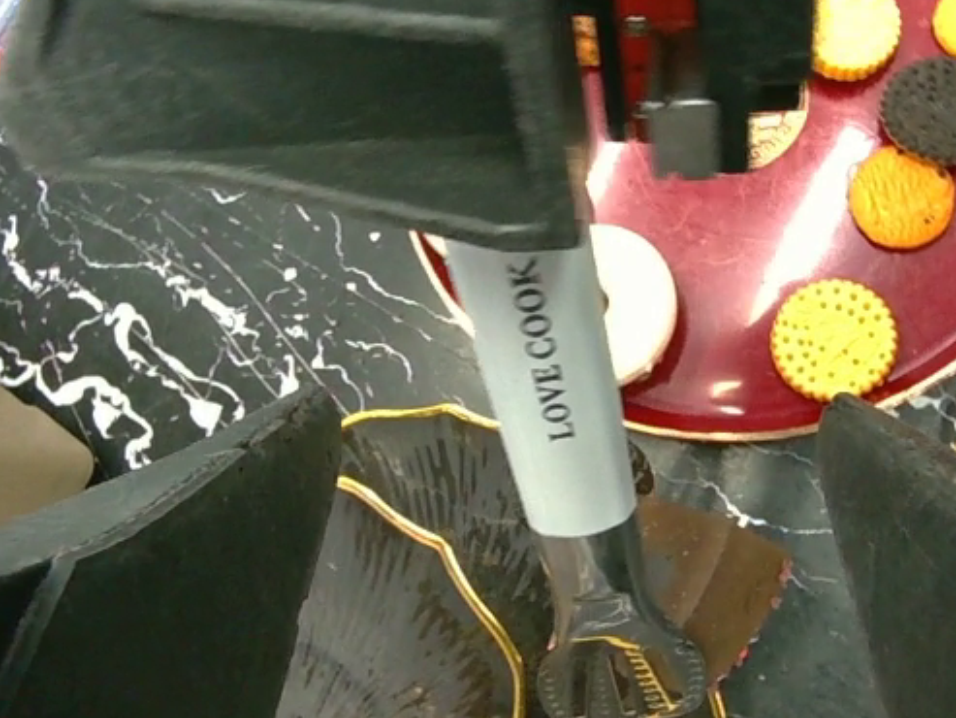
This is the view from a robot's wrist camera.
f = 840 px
Question: Tell me whether the white sweet is left or right of the stand at 406,610 in the image.
Answer: right

Question: Would getting the white sweet to the stand at 406,610 involve moving it closer to the camera or farther from the camera?
Answer: closer

Question: From the stand at 406,610, which vertical direction in the image leads to the white sweet? Say up or down.
Answer: up

